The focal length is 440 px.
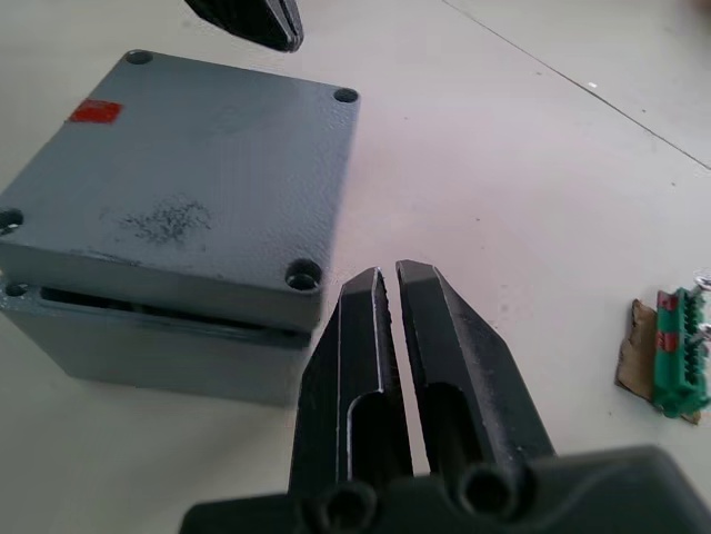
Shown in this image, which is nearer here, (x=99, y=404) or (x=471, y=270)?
(x=99, y=404)

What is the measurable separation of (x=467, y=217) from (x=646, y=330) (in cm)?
7.9

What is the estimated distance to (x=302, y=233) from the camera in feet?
0.29

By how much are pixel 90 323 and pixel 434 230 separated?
0.402 feet

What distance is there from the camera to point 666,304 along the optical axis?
0.16 meters

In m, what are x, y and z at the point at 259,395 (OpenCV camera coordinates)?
(-0.026, 0.035, 0.118)

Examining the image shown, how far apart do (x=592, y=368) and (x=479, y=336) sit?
0.340ft

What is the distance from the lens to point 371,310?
90 mm

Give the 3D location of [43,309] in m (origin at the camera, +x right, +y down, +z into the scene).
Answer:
(-0.065, 0.009, 0.089)

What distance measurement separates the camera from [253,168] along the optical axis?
9.8 centimetres

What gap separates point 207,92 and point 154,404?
83mm

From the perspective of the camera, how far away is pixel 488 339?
0.07 m

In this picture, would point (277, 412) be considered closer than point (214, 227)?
No

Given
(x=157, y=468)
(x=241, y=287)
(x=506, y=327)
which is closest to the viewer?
(x=241, y=287)

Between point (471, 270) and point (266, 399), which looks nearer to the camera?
point (266, 399)

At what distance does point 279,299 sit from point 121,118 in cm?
5.7

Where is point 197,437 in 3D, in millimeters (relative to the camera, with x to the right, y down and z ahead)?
(-42, 45, 113)

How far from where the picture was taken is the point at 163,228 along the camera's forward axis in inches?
3.32

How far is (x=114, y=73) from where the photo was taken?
0.11 meters

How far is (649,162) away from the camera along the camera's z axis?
24.4 centimetres

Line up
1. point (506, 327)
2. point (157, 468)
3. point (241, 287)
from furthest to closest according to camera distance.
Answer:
point (506, 327), point (157, 468), point (241, 287)

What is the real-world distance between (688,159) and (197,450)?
0.30m

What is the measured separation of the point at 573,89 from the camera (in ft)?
0.91
